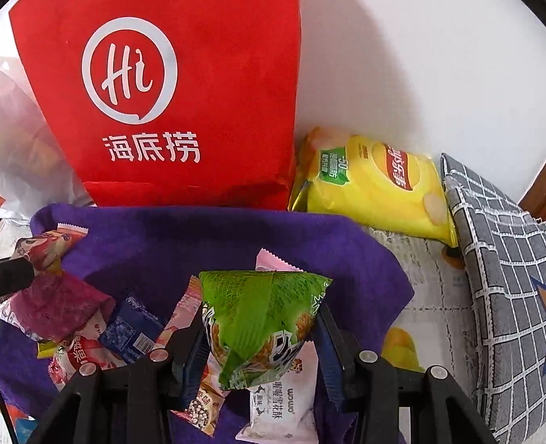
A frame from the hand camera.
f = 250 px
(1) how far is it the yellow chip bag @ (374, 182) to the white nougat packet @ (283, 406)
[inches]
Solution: The distance is about 7.8 in.
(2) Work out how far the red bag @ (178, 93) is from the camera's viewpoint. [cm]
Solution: Looks like 13.5 cm.
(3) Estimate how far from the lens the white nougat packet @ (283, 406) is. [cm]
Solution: Its depth is about 11.8 cm.
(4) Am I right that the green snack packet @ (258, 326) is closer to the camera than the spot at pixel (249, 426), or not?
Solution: Yes.
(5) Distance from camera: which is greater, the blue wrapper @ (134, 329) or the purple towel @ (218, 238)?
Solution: It would be the purple towel.
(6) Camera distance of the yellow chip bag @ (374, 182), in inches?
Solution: Roughly 8.5 in.
